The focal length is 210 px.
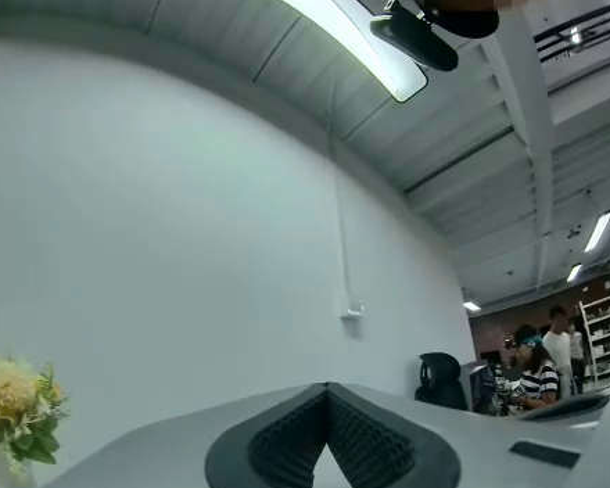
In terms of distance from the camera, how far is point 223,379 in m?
0.407

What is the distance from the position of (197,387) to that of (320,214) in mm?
761

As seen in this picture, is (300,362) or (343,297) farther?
(343,297)

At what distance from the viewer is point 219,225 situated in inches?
23.41

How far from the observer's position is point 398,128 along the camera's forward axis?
1.392 m

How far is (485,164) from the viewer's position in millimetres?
1333

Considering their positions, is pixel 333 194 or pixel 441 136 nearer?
pixel 333 194

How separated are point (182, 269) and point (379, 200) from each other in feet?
4.208

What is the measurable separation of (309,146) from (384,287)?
851 millimetres

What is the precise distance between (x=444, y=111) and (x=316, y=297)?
1.559m

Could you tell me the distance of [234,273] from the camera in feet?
1.821

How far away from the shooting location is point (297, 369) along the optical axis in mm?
519

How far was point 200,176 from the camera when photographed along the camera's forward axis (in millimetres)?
628

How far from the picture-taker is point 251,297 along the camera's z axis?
55.2cm

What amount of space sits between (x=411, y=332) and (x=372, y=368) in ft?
1.360

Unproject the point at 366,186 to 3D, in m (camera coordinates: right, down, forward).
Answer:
(0.404, -0.393, 1.366)

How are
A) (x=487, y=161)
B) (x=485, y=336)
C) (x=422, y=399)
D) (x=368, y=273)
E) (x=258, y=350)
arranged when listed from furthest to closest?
(x=485, y=336) → (x=487, y=161) → (x=368, y=273) → (x=422, y=399) → (x=258, y=350)

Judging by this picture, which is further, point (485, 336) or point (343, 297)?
point (485, 336)

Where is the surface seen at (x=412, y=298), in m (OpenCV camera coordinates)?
(0.643, 0.313, 1.119)

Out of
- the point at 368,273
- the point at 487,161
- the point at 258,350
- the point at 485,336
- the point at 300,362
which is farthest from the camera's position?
the point at 485,336

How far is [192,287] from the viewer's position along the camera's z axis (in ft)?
1.549

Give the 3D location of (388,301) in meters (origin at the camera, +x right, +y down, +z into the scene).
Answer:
(0.413, 0.276, 0.945)

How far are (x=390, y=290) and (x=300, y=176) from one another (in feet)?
2.313
